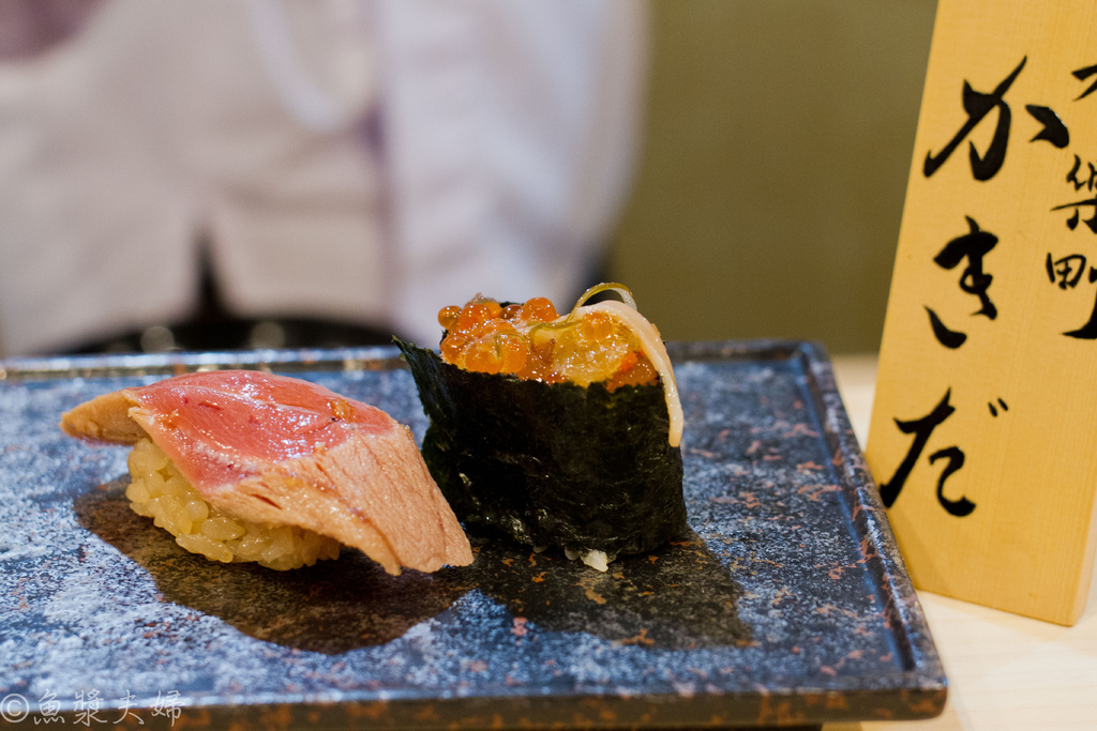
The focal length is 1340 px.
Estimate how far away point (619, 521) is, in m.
0.224
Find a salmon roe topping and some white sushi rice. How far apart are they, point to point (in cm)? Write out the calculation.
Salmon roe topping: pixel (543, 344), depth ≈ 22.4 cm
White sushi rice: pixel (212, 523), depth ≈ 22.6 cm
Difference across the image ≈ 6.4 cm
Depth difference = 22.6 - 22.4 = 0.2 cm
Straight-line distance = √(difference across the image² + depth difference²) = √(6.4² + 0.2²) = 6.4 cm
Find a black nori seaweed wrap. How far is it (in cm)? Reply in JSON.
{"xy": [551, 457], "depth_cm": 22.4}
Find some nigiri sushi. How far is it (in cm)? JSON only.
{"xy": [274, 472], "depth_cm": 21.6}
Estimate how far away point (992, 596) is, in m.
0.239
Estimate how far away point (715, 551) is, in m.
0.228
